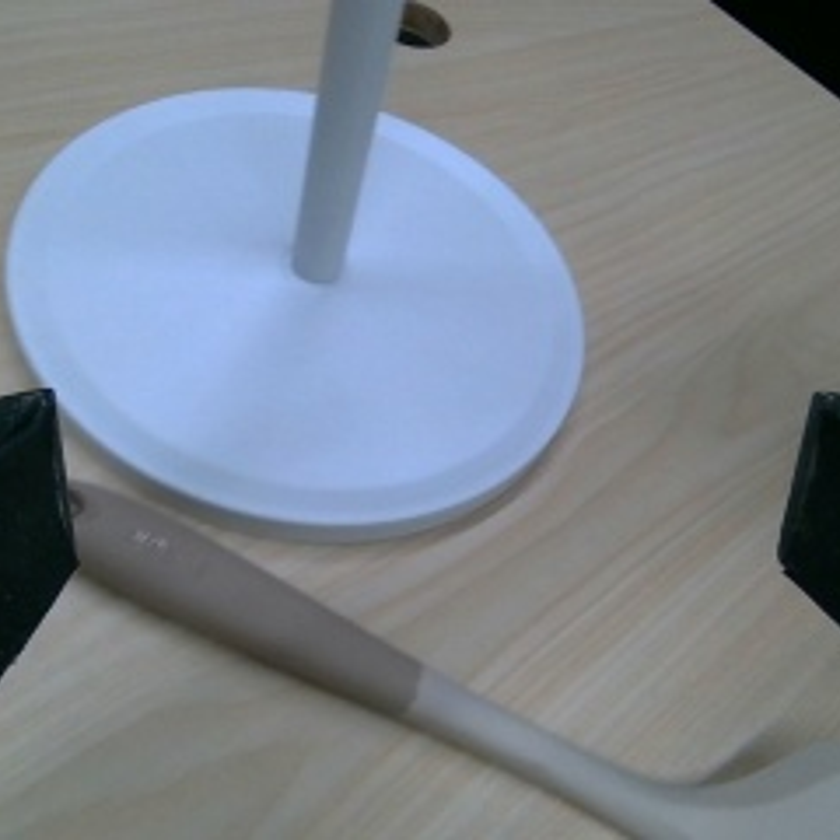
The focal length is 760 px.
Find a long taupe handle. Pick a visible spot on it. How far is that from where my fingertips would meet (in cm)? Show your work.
Where the fingertips would meet: at (442, 463), depth ≈ 11.2 cm
Long taupe handle: at (145, 554), depth ≈ 20.0 cm
Forward = object depth − fingertip depth = 20.0 − 11.2 = 8.8 cm
Right of the fingertips ≈ -7.0 cm
Down from the fingertips ≈ 2.9 cm
Straight-line distance = √(forward² + right² + down²) = √(8.8² + (-7.0)² + 2.9²) = 11.6 cm
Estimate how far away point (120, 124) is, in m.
0.296
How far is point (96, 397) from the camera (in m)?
0.228
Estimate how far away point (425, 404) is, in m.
0.255
